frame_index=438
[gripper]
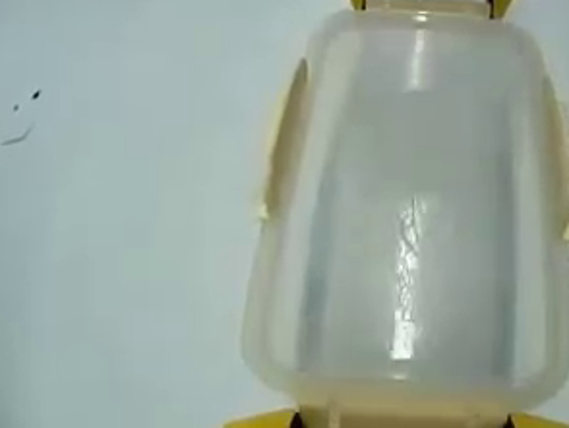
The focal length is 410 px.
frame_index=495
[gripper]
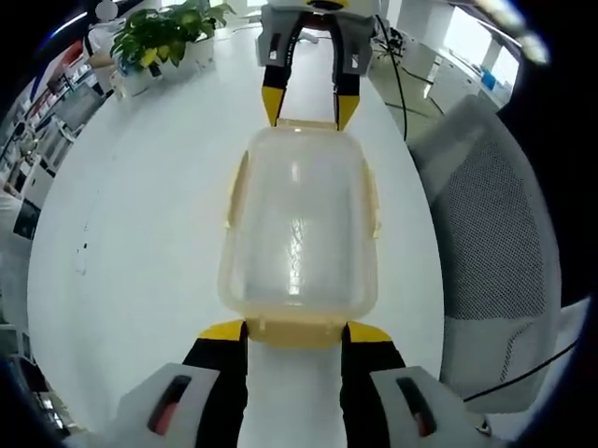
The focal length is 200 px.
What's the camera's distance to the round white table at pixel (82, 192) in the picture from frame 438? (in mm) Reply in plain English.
The round white table at pixel (82, 192) in the picture from frame 438 appears at a camera distance of 299 mm.
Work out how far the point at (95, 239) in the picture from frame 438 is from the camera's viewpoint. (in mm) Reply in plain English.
The camera depth at the point at (95, 239) in the picture from frame 438 is 278 mm.
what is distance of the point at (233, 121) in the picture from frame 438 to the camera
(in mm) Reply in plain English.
From the lens, the point at (233, 121) in the picture from frame 438 is about 285 mm away.
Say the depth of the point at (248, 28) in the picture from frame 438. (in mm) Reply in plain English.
Seen from the camera, the point at (248, 28) in the picture from frame 438 lies at a depth of 325 mm.
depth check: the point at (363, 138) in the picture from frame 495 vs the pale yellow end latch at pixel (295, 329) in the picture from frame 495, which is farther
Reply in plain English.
Of the point at (363, 138) in the picture from frame 495 and the pale yellow end latch at pixel (295, 329) in the picture from frame 495, the more remote from the camera is the point at (363, 138) in the picture from frame 495.
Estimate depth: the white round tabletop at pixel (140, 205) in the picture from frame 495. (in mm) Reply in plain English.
The camera is separated from the white round tabletop at pixel (140, 205) in the picture from frame 495 by 238 mm.
